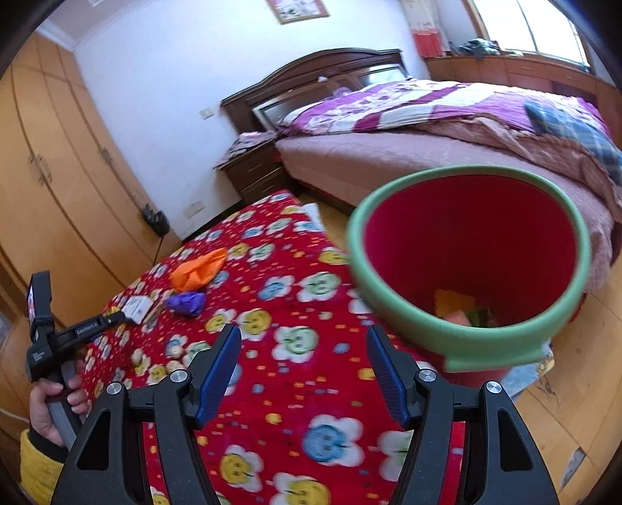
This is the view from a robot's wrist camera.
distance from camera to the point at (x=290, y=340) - 0.192 meters
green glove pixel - Not visible
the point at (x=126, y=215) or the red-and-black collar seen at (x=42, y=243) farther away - No red-and-black collar in view
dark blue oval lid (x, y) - Dark blue oval lid not found
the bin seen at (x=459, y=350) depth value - 0.123 meters
